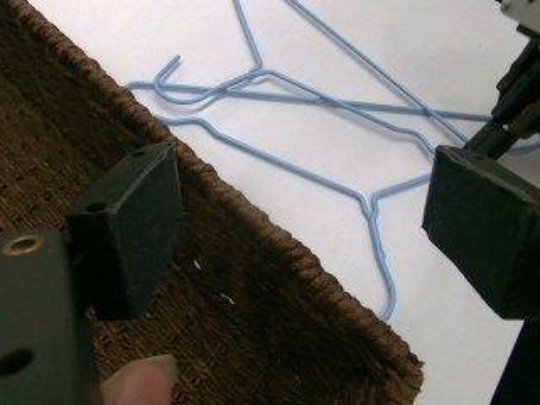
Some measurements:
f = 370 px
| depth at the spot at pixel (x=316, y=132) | 0.314 meters |
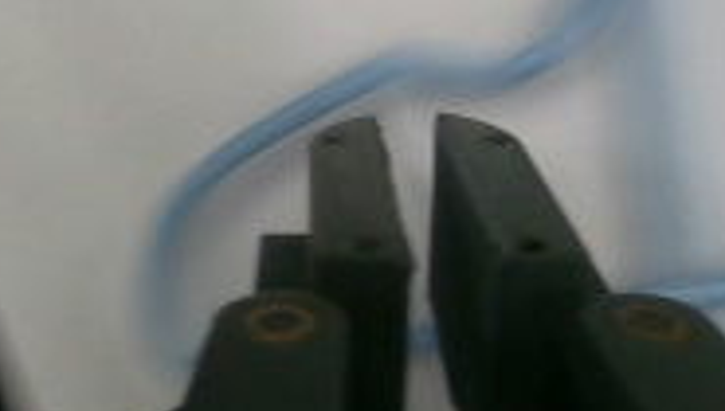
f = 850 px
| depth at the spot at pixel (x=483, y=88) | 0.135 meters |
